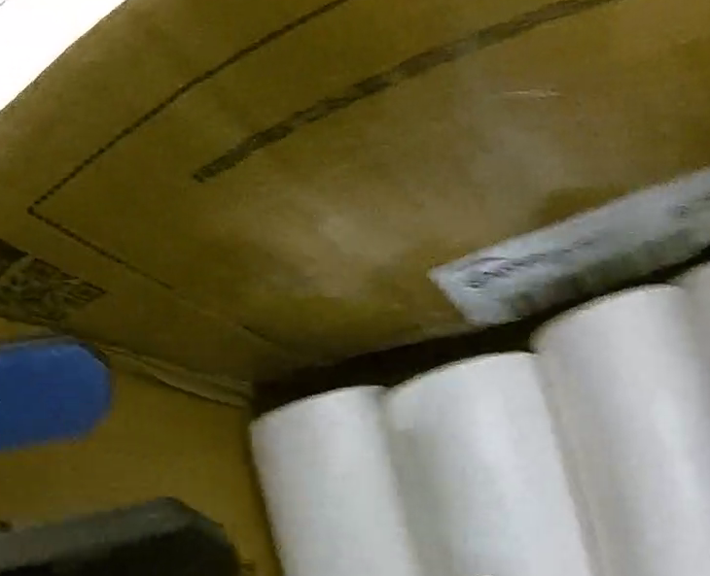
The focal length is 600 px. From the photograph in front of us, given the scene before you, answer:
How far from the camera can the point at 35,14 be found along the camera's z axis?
12.25 inches

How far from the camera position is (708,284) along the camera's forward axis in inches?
6.06

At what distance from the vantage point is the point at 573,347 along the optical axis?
0.504 feet

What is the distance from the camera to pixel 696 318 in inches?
5.96

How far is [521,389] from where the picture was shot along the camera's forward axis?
0.499 ft
